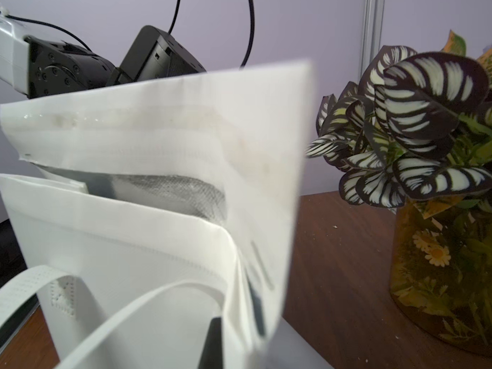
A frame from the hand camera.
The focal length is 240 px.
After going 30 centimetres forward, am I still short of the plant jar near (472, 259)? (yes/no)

No.

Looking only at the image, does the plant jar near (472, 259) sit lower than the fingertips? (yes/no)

No.

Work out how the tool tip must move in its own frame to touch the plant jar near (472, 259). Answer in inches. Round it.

10 inches to the right, 3 inches down, 5 inches forward.

